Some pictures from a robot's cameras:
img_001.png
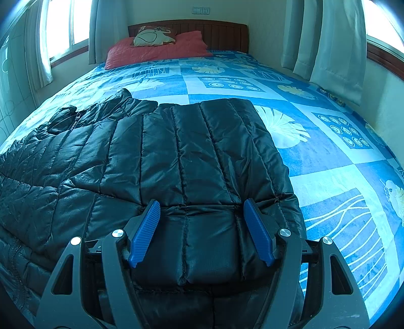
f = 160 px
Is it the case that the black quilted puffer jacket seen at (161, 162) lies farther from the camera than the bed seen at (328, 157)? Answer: no
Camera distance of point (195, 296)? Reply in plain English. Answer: The depth of point (195, 296) is 76 mm.
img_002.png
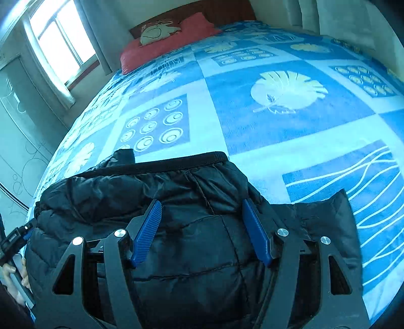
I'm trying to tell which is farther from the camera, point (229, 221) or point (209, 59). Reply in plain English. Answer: Checking point (229, 221) against point (209, 59), the farther from the camera turns out to be point (209, 59).
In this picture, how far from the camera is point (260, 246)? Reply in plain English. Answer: The z-distance from the camera to point (260, 246) is 72 mm.
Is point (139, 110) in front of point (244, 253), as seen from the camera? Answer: no
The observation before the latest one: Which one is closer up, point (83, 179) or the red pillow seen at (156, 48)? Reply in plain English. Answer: Between point (83, 179) and the red pillow seen at (156, 48), the one more in the foreground is point (83, 179).
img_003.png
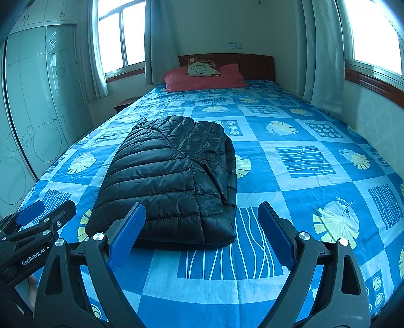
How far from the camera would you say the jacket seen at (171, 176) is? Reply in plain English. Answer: In camera coordinates, the jacket seen at (171, 176) has a depth of 216 mm.
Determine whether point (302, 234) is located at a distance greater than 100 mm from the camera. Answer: no
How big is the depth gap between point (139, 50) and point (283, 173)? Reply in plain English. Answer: Subtracting the depth of point (283, 173) from that of point (139, 50) gives 1276 mm.
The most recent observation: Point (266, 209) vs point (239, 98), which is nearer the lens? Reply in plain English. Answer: Between point (266, 209) and point (239, 98), the one closer to the camera is point (266, 209).
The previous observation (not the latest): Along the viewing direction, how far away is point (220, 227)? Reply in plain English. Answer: Relative to the camera, point (220, 227) sits at a depth of 117 mm.
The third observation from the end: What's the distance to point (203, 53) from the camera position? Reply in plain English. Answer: The estimated depth of point (203, 53) from the camera is 935 mm.
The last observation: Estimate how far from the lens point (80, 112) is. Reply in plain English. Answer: Point (80, 112) sits 1793 mm from the camera.
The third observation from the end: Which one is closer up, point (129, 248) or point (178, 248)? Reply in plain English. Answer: From the camera's viewpoint, the closer of point (129, 248) and point (178, 248) is point (129, 248).
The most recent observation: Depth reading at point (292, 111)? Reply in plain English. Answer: Point (292, 111) appears at a camera distance of 736 mm.
